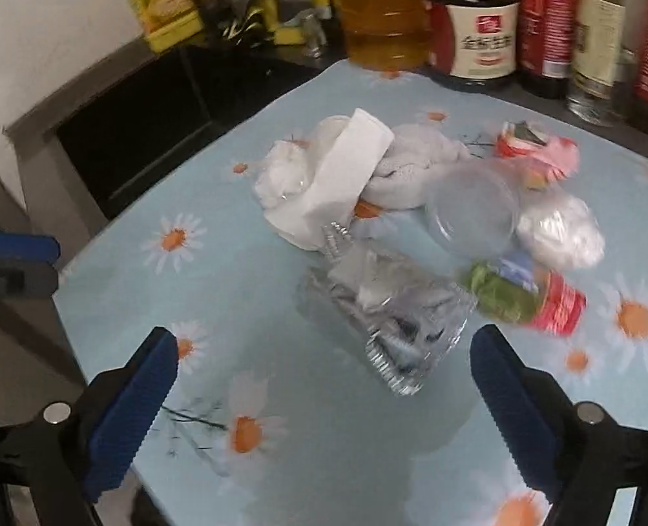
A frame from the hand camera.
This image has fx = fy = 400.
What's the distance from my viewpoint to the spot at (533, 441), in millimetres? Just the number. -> 73
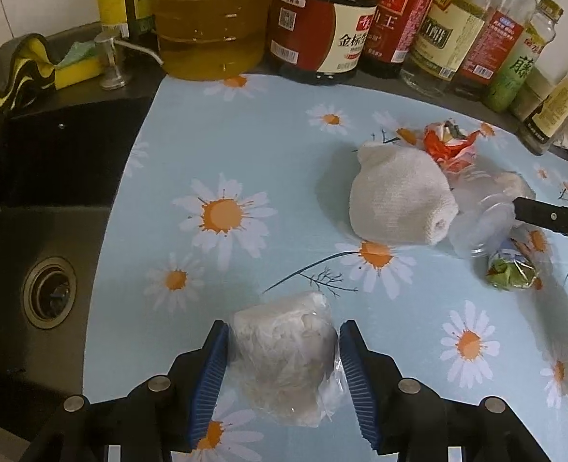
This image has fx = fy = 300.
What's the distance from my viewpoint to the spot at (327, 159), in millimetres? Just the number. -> 229
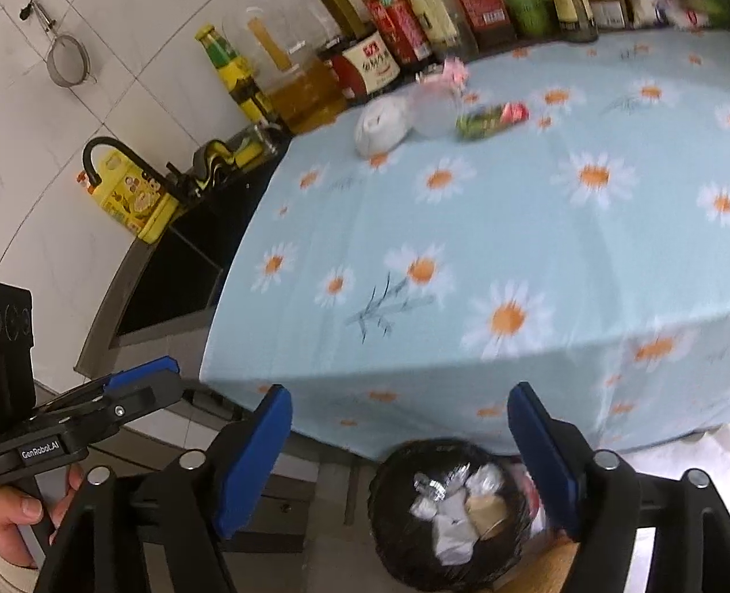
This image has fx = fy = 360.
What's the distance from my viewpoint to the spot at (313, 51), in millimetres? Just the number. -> 445
